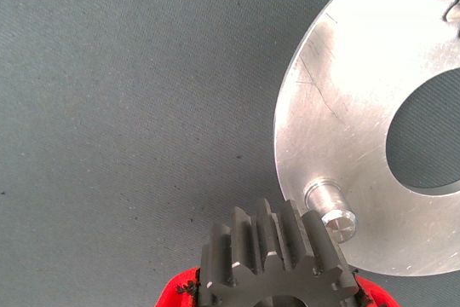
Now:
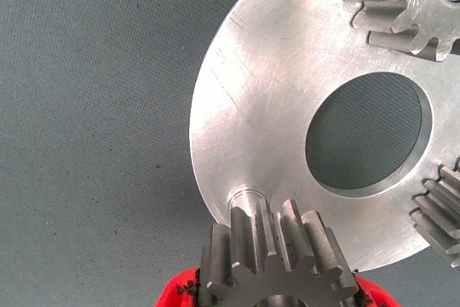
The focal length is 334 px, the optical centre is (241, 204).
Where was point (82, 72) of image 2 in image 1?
[181, 64]
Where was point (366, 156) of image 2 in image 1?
[445, 154]
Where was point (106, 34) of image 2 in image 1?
[207, 29]
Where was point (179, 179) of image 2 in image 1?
[258, 170]
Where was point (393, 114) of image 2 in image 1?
out of view
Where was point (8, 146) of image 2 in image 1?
[106, 132]
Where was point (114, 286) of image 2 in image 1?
hidden
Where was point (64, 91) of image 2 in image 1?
[162, 82]
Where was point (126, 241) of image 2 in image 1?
[200, 230]
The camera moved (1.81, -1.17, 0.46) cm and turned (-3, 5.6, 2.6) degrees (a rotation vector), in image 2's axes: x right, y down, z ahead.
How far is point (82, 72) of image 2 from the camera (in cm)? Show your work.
Same point in image 1: (181, 64)
Lens distortion: small
With the camera's turn undone = (181, 64) rotated by (3, -5.6, -2.6) degrees = (138, 43)
Shift in x = 138 - 82 = 56 px
Pixels from centre = 138 - 241 = -103 px
Depth = (focal length * move right - pixels from centre * move ahead) / shift = (334 * 1.81 - (-103) * 0.46) / 56 = (604.54 - (-47.38)) / 56 = 651.92 / 56 = 11.6 cm
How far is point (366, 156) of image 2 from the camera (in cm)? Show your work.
Same point in image 1: (445, 154)
Lens distortion: small
With the camera's turn undone = (445, 154) rotated by (3, -5.6, -2.6) degrees = (402, 131)
Shift in x = 402 - 366 = 36 px
Pixels from centre = 402 - 241 = 161 px
Depth = (focal length * move right - pixels from centre * move ahead) / shift = (334 * 1.81 - 161 * 0.46) / 36 = (604.54 - 74.06) / 36 = 530.48 / 36 = 14.7 cm
